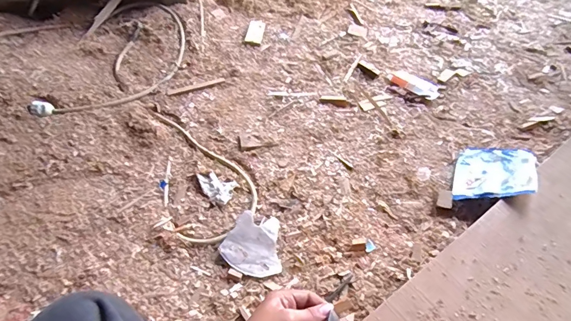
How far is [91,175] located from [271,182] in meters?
0.390

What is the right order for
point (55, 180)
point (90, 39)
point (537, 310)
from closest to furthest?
1. point (537, 310)
2. point (55, 180)
3. point (90, 39)

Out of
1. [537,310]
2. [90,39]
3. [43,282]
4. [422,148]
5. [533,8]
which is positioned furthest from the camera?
[533,8]

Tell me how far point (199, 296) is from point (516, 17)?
52.30 inches

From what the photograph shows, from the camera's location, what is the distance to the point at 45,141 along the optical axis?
880 millimetres

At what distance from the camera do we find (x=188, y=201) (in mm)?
822

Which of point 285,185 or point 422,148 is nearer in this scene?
point 285,185

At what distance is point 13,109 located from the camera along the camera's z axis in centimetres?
91.7

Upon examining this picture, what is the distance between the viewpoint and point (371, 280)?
0.702 meters

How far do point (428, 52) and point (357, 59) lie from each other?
0.763 feet

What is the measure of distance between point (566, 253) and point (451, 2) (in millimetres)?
986

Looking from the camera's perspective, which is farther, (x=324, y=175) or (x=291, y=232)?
(x=324, y=175)

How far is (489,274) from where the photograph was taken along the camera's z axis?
2.180 feet

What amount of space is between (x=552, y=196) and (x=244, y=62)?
31.83 inches

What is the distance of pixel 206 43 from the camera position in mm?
1137

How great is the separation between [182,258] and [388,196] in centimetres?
44.5

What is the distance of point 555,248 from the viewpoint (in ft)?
2.257

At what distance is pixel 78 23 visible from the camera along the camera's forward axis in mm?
1196

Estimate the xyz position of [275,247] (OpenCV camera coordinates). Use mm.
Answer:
(-19, 166, 745)

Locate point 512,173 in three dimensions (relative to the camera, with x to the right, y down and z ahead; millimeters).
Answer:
(474, 28, 814)

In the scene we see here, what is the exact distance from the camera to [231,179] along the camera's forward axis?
0.855 m

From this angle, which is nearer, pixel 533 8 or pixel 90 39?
pixel 90 39

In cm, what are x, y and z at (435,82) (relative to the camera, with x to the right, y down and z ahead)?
(41.2, -21.5, 106.7)
